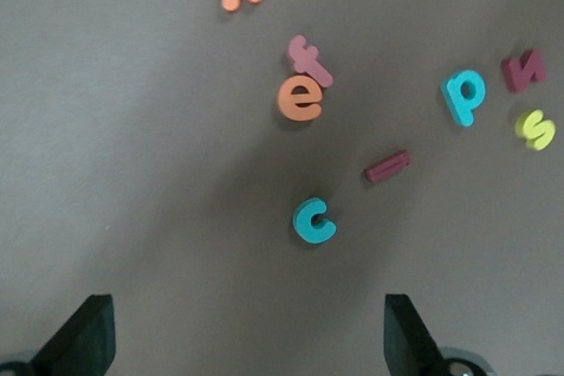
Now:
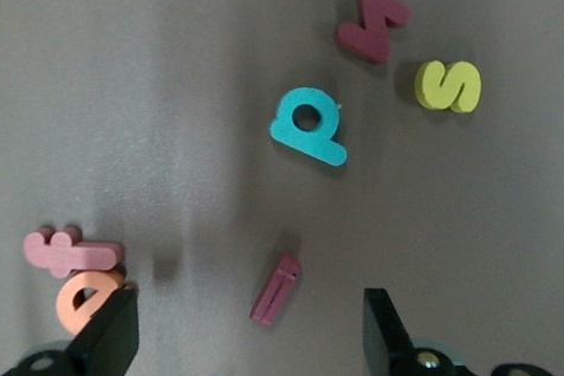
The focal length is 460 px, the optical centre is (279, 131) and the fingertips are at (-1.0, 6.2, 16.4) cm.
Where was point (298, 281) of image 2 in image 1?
[406, 168]
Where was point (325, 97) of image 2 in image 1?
[483, 87]
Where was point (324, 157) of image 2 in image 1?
[461, 115]
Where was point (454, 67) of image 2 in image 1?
[546, 121]
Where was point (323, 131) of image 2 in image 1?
[470, 103]
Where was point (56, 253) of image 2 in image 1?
[304, 56]
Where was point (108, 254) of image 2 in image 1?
[328, 78]
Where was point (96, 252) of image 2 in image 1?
[323, 72]
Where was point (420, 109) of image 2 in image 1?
[512, 131]
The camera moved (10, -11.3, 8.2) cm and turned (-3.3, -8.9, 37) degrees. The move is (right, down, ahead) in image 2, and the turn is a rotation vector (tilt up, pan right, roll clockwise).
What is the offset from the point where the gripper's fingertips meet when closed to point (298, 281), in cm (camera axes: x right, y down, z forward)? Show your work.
Match in image 1: (406, 168)
Lens distortion: small
Without the rotation = (406, 168) rotated by (3.3, 8.9, -37) degrees = (470, 33)
Disparity in y = 33 - 281 = -248 px
Pixels from centre = 33 - 131 = -98 px
Depth = (focal length * move down - pixels from centre * move ahead) / disparity = (460 * (-11.3) - (-98) * 8.2) / (-248) = (-5198 - (-803.6)) / (-248) = -4394.4 / (-248) = 17.7 cm
Right of the camera = (x - centre x) * depth / focal length = (298 - 279) * 17.7 / 460 = 0.7 cm
Down from the camera = (y - centre y) * depth / focal length = (281 - 131) * 17.7 / 460 = 5.8 cm
From the fingertips = (right, down, depth) - fingertips = (0.7, 5.8, 17.7) - (-1.0, 6.2, 16.4) = (1.7, -0.4, 1.3) cm
Would closing now pinch that exact spot? maybe
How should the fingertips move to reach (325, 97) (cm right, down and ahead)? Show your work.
Match in image 1: (483, 87)
Lens distortion: small
Without the rotation = (483, 87) rotated by (3.3, 8.9, -37) degrees = (489, -91)
Disparity in y = -91 - 97 = -188 px
Pixels from centre = -91 - 131 = -222 px
Depth = (focal length * move down - pixels from centre * move ahead) / disparity = (460 * (-11.3) - (-222) * 8.2) / (-188) = (-5198 - (-1820.4)) / (-188) = -3377.6 / (-188) = 18.0 cm
Right of the camera = (x - centre x) * depth / focal length = (325 - 279) * 18.0 / 460 = 1.8 cm
Down from the camera = (y - centre y) * depth / focal length = (97 - 131) * 18.0 / 460 = -1.3 cm
From the fingertips = (right, down, depth) - fingertips = (1.8, -1.3, 18.0) - (-1.0, 6.2, 16.4) = (2.8, -7.5, 1.6) cm
Would closing now pinch that exact spot? no
